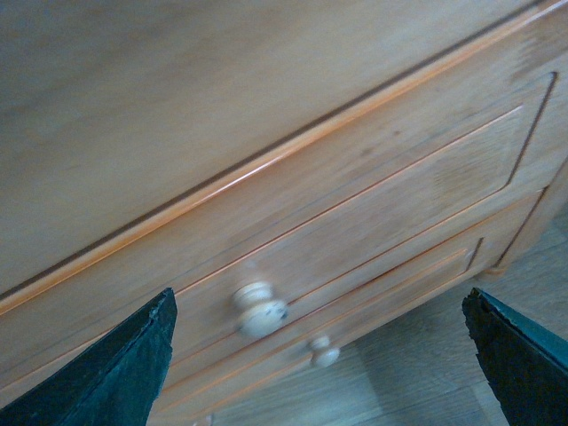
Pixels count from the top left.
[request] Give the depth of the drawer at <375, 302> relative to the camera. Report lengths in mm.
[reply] 262 millimetres
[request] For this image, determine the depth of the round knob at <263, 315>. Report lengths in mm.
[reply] 154 millimetres
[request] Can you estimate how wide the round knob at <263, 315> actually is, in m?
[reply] 0.020 metres
